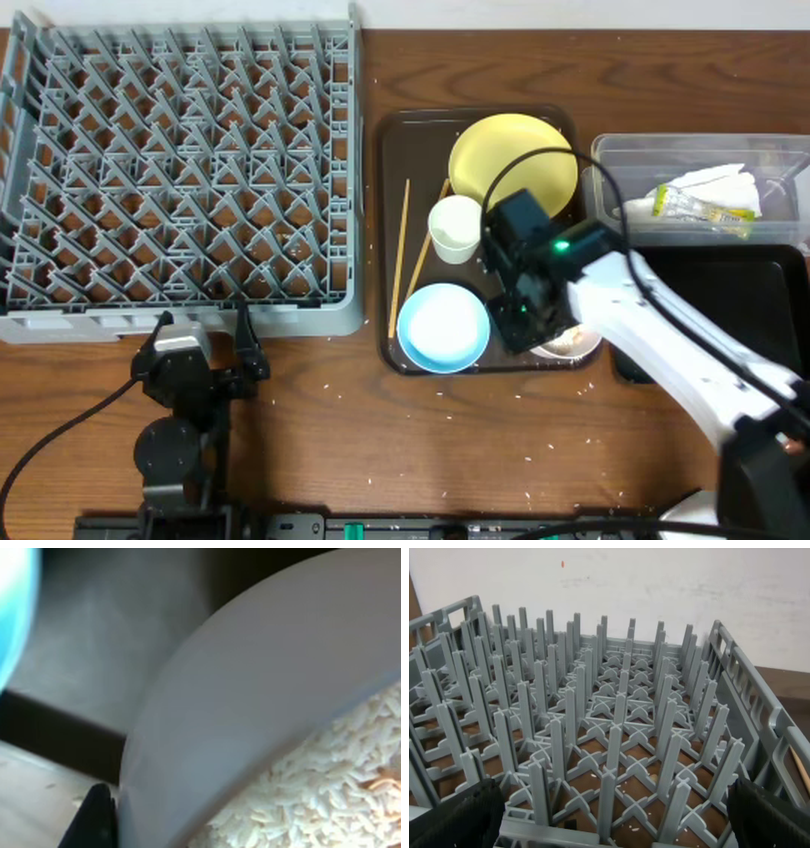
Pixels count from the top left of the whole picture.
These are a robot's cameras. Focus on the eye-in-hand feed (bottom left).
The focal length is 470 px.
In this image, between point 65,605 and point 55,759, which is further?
point 55,759

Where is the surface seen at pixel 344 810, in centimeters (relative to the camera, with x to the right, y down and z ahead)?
(3.8, 3.0, 14.0)

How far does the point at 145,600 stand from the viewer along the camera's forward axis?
0.483ft

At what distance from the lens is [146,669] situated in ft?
0.521

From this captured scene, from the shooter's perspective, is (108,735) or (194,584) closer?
(194,584)

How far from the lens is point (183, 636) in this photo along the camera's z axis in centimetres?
15.4

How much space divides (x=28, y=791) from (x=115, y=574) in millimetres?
96

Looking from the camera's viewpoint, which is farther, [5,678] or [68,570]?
[68,570]

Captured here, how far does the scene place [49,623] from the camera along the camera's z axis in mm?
149

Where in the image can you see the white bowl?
(311, 669)

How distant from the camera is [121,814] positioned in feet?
0.268

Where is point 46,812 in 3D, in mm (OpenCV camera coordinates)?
(-63, 47, 187)

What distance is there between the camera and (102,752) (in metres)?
0.174

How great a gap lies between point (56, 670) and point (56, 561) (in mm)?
39

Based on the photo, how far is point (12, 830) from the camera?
19.2 centimetres

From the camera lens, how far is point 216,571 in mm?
145

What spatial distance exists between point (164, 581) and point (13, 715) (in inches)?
2.94
